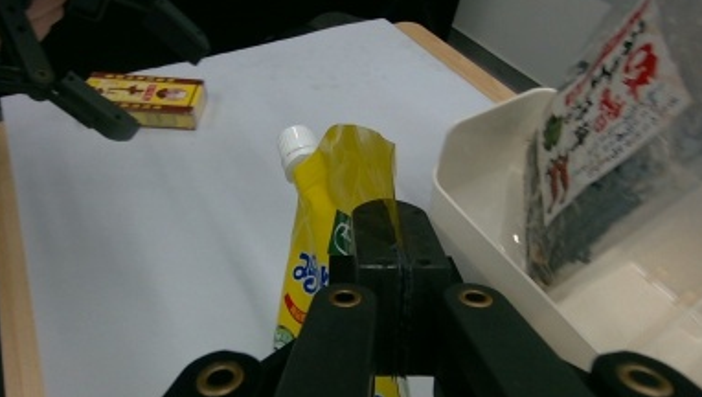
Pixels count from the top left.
Camera-to-point (328, 87) range? Round it. The camera is 49 centimetres from point (328, 87).
How much more distant from the viewpoint is point (72, 32) than point (636, 241)? Round it. Roughly 85 centimetres.
quick q: point (452, 151) farther from cam than point (333, 355)? Write 1 for yes and 0 for no. 1
Compute the depth of point (125, 30) in camera coordinates. Round it. About 127 centimetres from the camera.
depth from camera for point (484, 344)
Round it. 6 centimetres from the camera.
In the actual world, point (452, 151) is how far from point (72, 32)? Round it. It comes to 133 centimetres.
Point (125, 30) from point (333, 355), distance? Round it. Close to 152 centimetres.
